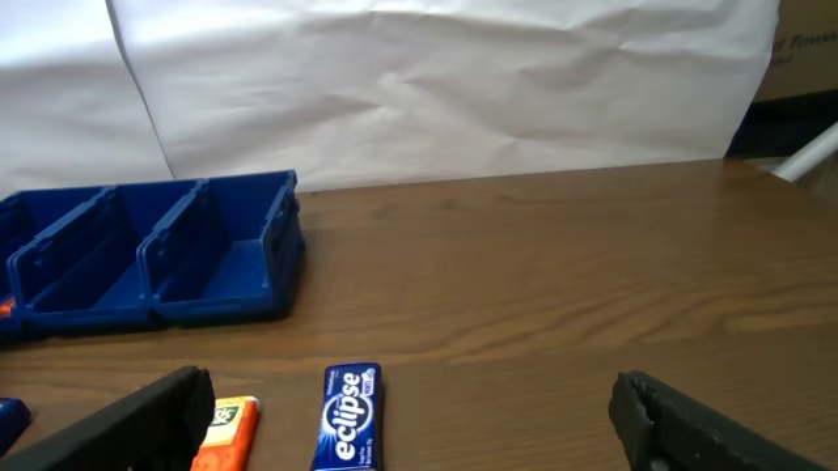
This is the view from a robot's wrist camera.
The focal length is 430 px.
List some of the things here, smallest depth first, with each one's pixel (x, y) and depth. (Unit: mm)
- blue eclipse gum pack: [351, 418]; 252 mm
- orange tic tac box: [227, 445]; 252 mm
- blue plastic bin: [83, 270]; 395 mm
- dark blue object: [98, 258]; 418 mm
- blue plastic bin: [22, 213]; 450 mm
- blue plastic bin: [233, 245]; 487 mm
- white paper sheet: [72, 113]; 531 mm
- white paper sheet: [339, 93]; 546 mm
- white tube: [824, 145]; 583 mm

